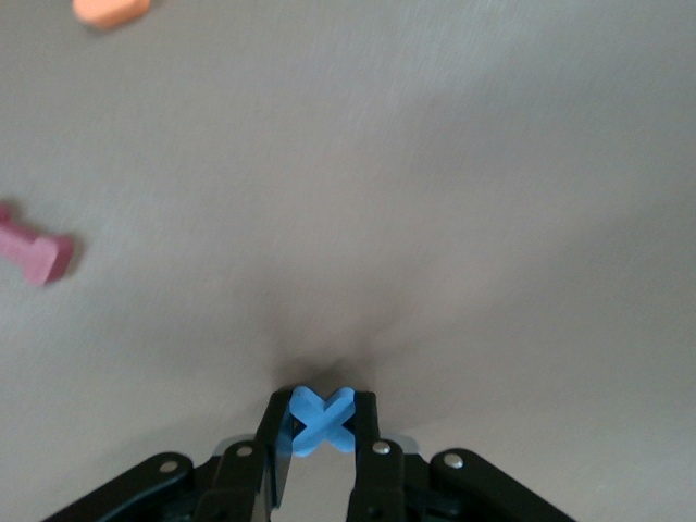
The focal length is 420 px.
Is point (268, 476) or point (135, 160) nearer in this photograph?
point (268, 476)

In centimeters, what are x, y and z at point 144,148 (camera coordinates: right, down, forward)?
(-6.9, -3.8, 14.0)

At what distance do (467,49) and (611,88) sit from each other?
5.1 cm

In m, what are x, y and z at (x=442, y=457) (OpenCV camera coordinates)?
(0.024, 0.051, 0.111)

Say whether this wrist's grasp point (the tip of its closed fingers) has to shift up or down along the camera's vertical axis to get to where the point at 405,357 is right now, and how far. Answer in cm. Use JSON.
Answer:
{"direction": "up", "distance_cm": 2.5}

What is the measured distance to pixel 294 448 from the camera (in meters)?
0.15

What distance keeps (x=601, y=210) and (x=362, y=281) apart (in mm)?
88

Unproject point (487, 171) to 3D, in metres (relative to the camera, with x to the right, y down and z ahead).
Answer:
(0.047, -0.031, 0.144)

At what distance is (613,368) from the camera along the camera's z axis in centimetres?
15.8

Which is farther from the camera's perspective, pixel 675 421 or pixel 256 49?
pixel 675 421

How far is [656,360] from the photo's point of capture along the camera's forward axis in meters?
0.16

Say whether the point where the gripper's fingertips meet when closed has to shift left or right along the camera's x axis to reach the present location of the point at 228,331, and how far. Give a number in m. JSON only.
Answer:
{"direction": "left", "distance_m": 0.033}

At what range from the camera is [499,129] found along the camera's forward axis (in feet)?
0.46

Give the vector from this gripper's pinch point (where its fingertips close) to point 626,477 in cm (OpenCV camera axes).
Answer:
(12.1, 2.6, 0.2)

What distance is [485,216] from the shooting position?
0.15 m

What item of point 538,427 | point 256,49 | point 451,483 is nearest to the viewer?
point 451,483

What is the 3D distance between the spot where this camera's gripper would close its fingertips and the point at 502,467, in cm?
7.4

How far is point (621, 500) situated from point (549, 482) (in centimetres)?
3.1

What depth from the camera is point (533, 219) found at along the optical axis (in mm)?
147

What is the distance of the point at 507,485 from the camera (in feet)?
0.32

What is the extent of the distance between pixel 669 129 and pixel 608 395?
9.8 centimetres

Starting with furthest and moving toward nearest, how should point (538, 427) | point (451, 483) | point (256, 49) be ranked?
point (538, 427) → point (256, 49) → point (451, 483)

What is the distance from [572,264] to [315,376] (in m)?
0.10

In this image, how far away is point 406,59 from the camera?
0.448 ft

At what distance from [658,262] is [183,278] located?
170 mm

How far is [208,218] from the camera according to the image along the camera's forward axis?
14.5cm

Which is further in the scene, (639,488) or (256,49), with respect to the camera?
(639,488)
